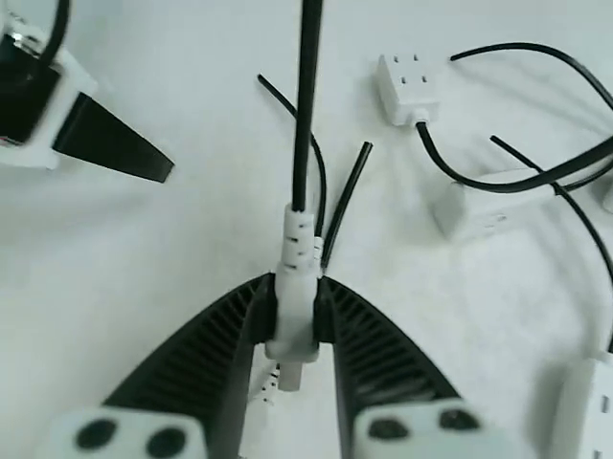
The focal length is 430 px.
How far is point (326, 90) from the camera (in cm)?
27.7
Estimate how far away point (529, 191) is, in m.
0.208
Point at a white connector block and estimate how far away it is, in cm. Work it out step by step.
Pixel: (405, 80)
Edges: (379, 94), (434, 82)
Apparent size = sqrt((434 - 379)**2 + (94 - 82)**2) = 56 px
Real size ~ 3.3 cm
Depth = focal length * real size / apparent size = 430 * 3.3 / 56 = 25.3 cm
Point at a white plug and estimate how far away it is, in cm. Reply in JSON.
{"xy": [581, 435], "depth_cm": 16.9}
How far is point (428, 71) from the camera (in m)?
0.250
